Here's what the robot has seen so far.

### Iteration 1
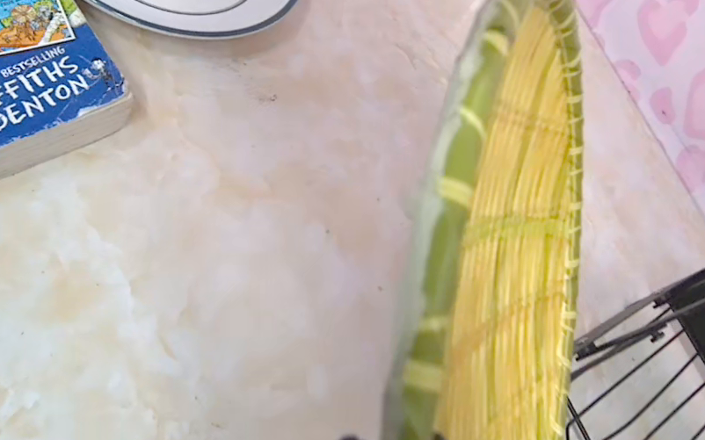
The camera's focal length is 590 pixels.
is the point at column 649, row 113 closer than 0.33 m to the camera Nope

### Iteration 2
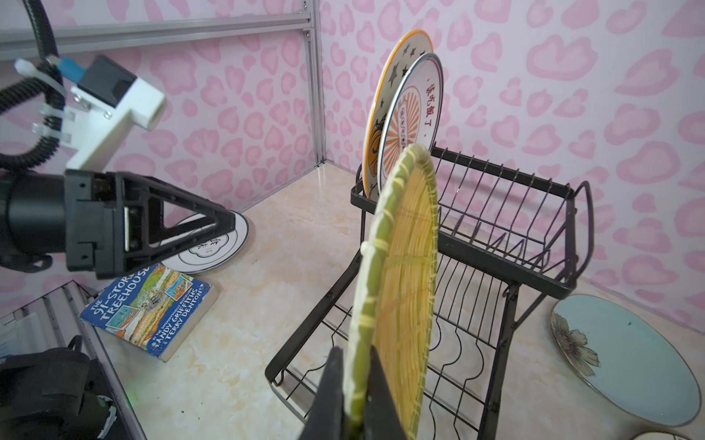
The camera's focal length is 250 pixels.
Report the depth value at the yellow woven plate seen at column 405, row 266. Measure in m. 0.147 m

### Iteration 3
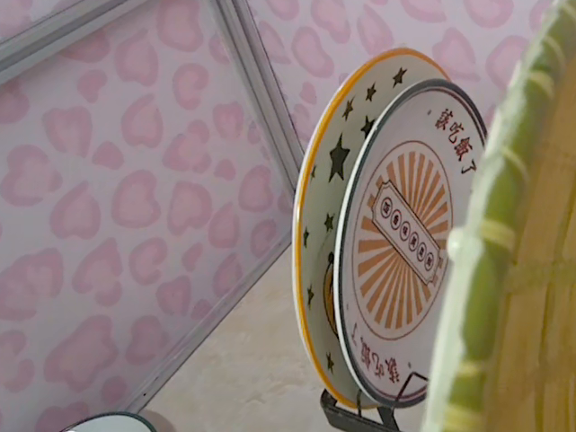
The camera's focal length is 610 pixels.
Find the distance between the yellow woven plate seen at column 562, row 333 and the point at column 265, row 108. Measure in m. 0.811 m

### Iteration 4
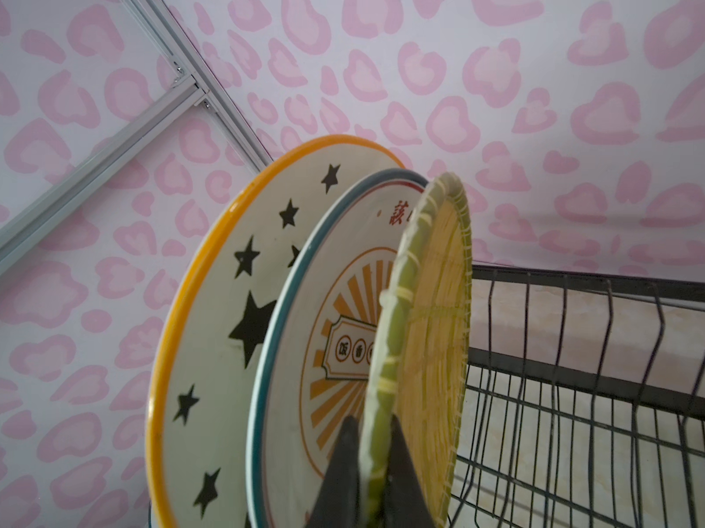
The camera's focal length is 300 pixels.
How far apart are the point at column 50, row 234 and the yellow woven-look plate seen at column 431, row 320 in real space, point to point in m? 0.538 m
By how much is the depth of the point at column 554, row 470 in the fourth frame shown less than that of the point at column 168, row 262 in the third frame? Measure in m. 0.572 m
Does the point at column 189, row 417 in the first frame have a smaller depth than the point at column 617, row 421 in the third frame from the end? Yep

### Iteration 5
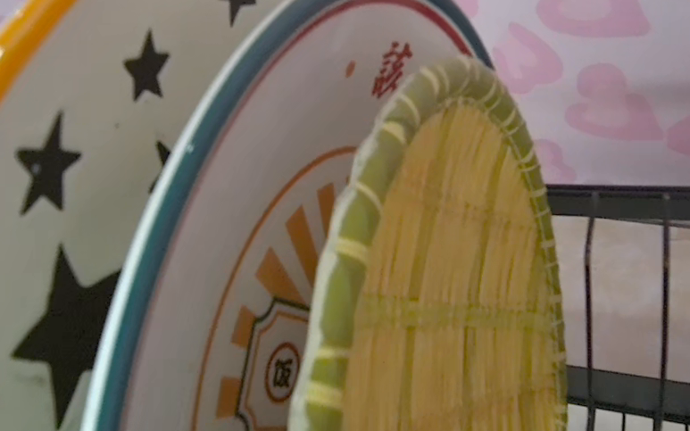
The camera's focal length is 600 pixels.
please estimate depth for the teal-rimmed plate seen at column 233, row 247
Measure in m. 0.105 m
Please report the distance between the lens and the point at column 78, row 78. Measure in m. 0.090 m

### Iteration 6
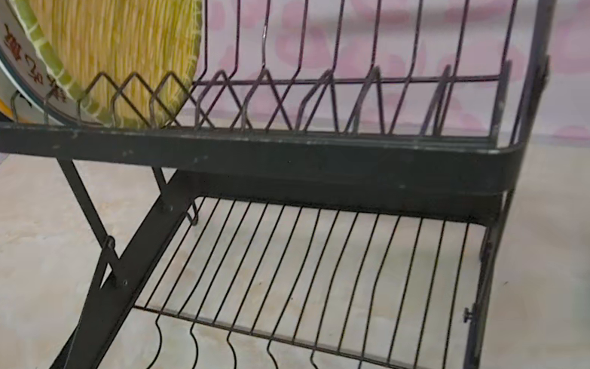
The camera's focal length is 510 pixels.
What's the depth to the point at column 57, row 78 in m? 0.245 m
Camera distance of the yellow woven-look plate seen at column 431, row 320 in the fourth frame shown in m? 0.146 m
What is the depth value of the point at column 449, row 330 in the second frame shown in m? 0.462 m
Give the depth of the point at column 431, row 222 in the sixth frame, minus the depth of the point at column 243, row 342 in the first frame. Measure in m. 0.194 m
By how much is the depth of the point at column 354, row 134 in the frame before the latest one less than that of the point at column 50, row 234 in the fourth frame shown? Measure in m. 0.279 m
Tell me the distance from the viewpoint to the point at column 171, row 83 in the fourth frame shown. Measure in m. 0.507 m
